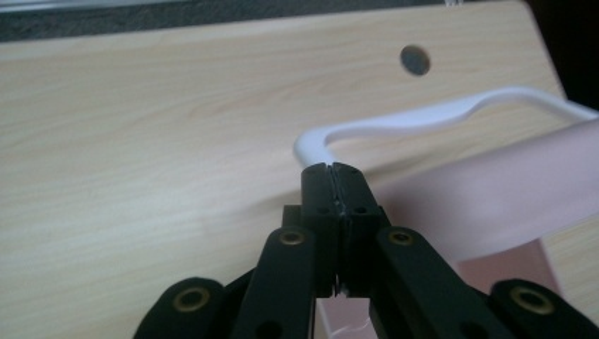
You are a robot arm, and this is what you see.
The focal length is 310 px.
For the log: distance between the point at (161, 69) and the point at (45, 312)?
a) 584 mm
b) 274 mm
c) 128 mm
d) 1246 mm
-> b
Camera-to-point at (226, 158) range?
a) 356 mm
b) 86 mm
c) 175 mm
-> a
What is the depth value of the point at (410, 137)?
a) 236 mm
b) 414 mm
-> b
